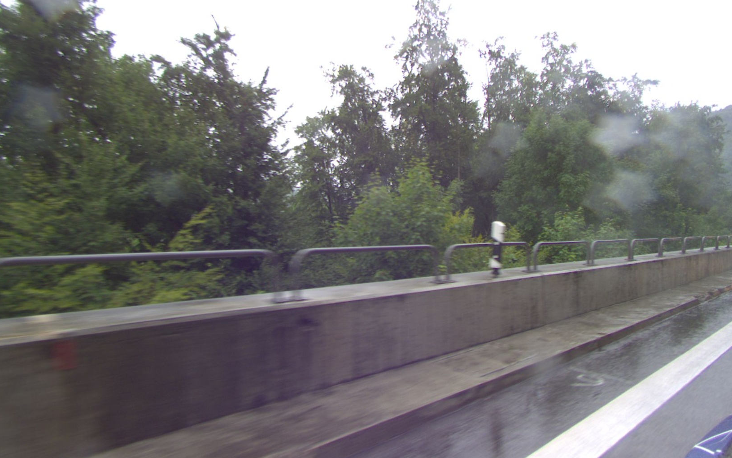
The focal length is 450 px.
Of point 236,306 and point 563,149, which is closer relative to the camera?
point 236,306

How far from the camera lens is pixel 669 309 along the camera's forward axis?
7614mm

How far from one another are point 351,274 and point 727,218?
148 ft

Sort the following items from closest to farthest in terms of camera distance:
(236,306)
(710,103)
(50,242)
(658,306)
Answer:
(658,306), (50,242), (236,306), (710,103)

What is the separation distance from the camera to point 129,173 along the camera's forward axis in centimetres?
1386

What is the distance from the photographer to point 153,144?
56.8 feet

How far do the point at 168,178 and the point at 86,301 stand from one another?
4.51 metres

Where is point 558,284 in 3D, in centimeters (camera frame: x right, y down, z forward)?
(273, 77, 645)

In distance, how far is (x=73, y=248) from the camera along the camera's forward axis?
1126 centimetres

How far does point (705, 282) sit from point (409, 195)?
311 inches

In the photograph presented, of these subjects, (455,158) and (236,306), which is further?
(455,158)

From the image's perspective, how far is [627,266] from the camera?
8142 mm

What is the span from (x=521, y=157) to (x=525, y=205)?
305 cm

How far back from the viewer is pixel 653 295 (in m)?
9.07

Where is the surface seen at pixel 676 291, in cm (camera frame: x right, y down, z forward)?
(679, 131, 1000)

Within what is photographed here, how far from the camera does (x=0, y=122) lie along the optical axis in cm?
1503

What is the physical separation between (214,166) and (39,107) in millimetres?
5872

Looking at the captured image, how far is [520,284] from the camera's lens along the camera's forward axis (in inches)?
226

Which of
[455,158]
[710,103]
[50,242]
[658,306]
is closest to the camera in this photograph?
[658,306]

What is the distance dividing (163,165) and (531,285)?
14.1 metres

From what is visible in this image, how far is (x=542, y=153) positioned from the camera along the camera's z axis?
25497mm

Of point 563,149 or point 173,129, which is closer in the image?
point 173,129

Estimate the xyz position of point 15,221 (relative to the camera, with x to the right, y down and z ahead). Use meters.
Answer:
(-7.52, -0.15, 9.31)
